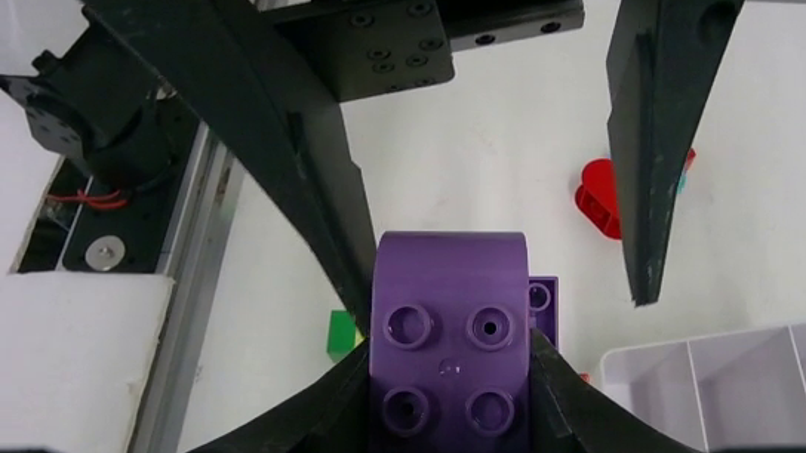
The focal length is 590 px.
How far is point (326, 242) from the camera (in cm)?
14.9
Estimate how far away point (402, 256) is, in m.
0.124
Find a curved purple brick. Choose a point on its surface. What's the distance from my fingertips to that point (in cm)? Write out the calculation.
Where the fingertips would meet: pixel (456, 344), depth ≈ 14.9 cm
Curved purple brick: pixel (449, 342), depth ≈ 11.6 cm
Forward = object depth - fingertip depth = 11.6 - 14.9 = -3.3 cm
Right of the fingertips ≈ 0.0 cm
Down from the fingertips ≈ -0.5 cm
Distance = √(forward² + right² + down²) = √((-3.3)² + 0.0² + (-0.5)²) = 3.3 cm
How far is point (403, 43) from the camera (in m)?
0.161
